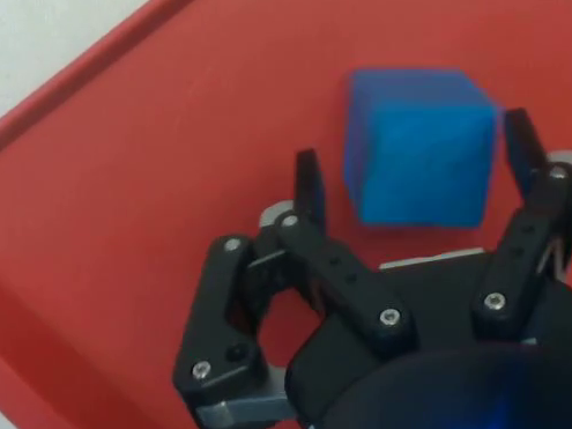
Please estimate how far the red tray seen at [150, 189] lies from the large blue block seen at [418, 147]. 13.0cm.
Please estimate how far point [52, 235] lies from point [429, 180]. 17.3cm.
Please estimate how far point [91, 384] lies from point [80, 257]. 6.6cm.
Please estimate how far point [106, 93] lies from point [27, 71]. 3.1cm.
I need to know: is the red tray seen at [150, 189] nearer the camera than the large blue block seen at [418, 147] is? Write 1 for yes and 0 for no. 0
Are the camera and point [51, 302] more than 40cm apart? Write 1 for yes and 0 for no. 0
